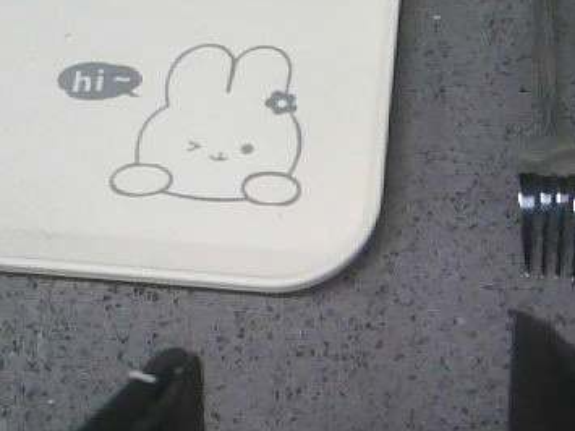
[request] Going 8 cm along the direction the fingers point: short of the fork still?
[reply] Yes.
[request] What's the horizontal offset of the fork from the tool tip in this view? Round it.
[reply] For the fork: 7 cm to the right.
